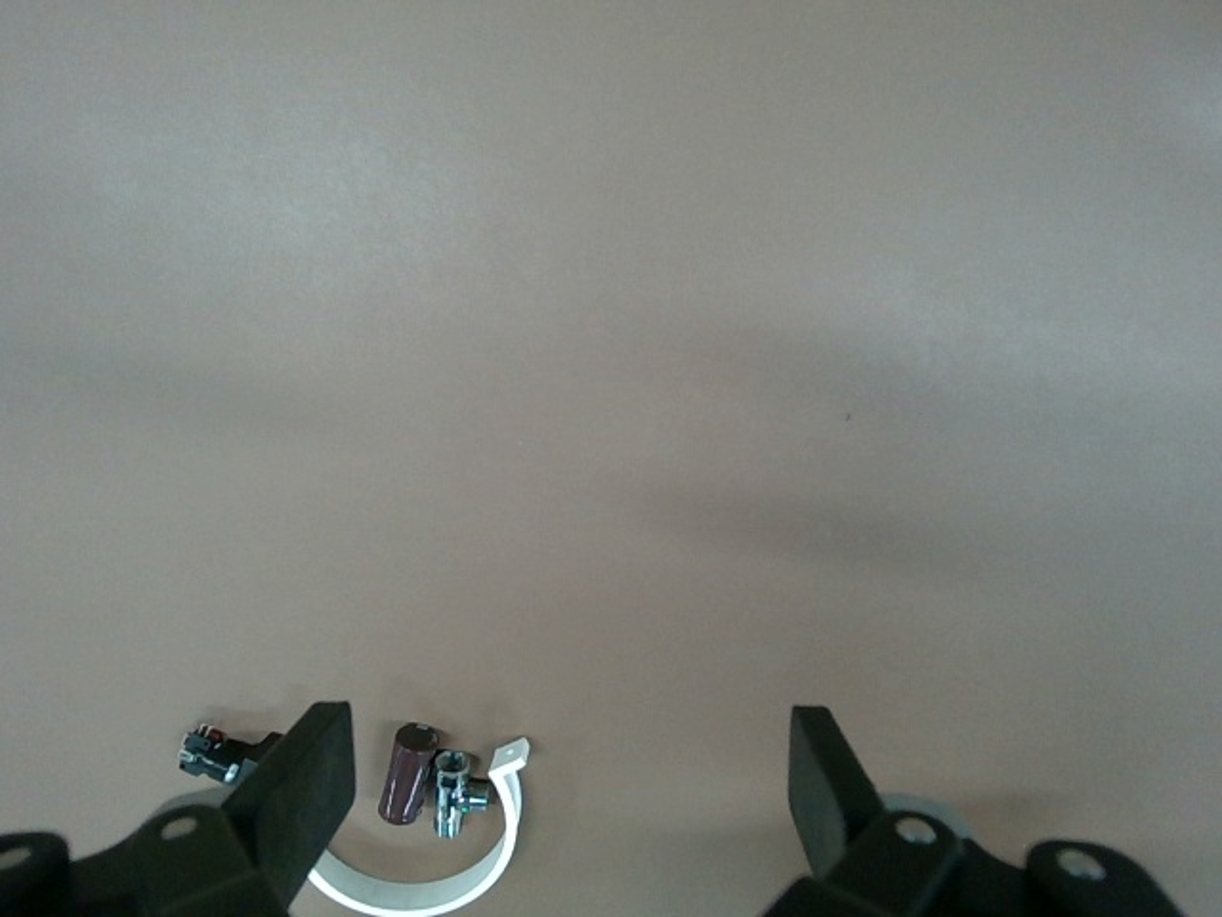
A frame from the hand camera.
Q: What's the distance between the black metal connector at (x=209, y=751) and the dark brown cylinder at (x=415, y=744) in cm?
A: A string stretched from the black metal connector at (x=209, y=751) to the dark brown cylinder at (x=415, y=744) would measure 14.0 centimeters.
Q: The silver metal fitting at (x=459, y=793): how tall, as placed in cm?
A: As it sits, the silver metal fitting at (x=459, y=793) is 1.9 centimeters tall.
